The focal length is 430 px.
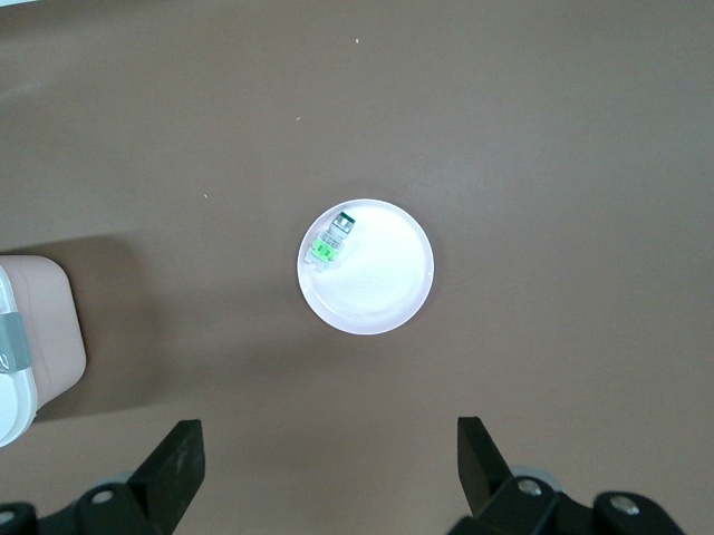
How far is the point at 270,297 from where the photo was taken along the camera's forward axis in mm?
613

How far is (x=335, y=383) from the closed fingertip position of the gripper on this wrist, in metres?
0.469

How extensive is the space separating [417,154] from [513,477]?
20.46 inches

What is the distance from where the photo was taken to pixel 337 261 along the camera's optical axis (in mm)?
597

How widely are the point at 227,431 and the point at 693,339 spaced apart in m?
0.675

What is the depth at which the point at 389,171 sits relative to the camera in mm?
590

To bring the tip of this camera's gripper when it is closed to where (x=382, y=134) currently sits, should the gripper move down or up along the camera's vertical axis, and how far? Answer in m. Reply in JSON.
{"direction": "up", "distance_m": 0.243}

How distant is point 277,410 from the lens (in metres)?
0.628

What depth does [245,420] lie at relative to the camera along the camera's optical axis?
2.071 feet

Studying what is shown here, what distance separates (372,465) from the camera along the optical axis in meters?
0.630

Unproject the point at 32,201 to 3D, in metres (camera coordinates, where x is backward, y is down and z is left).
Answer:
(-0.614, -0.098, 0.470)

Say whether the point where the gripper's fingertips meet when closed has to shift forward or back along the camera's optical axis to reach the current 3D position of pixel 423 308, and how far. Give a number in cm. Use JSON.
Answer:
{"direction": "forward", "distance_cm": 44.2}

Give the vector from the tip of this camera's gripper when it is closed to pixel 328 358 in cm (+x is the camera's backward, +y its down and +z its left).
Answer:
(-45.4, 6.8, 3.4)

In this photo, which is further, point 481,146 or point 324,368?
point 324,368

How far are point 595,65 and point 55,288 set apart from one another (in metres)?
0.781

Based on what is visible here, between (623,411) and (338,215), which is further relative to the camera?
(623,411)

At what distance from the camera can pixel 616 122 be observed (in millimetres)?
571

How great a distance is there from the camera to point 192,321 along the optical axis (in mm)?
621

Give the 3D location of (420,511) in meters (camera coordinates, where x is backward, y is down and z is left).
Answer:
(-0.633, 0.357, -0.089)

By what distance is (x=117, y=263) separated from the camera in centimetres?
61.8

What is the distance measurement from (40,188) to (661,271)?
878 mm

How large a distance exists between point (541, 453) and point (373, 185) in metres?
0.452

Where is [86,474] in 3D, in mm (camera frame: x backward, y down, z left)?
(-650, 312, 416)

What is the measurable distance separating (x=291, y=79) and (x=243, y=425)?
1.626 ft
